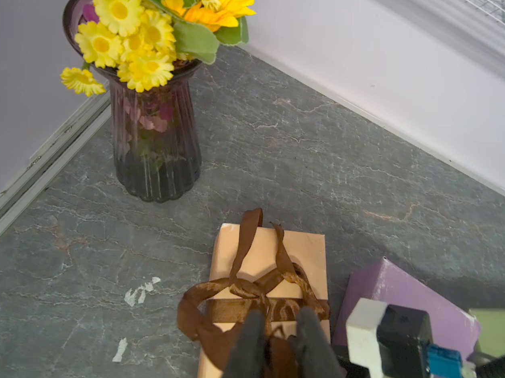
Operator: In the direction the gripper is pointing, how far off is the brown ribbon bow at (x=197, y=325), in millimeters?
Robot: 106
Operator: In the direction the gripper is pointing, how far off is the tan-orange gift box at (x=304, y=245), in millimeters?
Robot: 187
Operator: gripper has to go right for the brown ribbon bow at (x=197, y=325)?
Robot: no
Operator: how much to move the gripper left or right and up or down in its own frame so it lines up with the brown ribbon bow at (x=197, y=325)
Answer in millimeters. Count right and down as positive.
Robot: [-73, 150]
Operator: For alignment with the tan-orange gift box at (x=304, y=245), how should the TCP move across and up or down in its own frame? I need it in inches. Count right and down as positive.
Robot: [1.4, 5.1]
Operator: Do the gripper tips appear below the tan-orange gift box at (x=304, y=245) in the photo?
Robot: yes
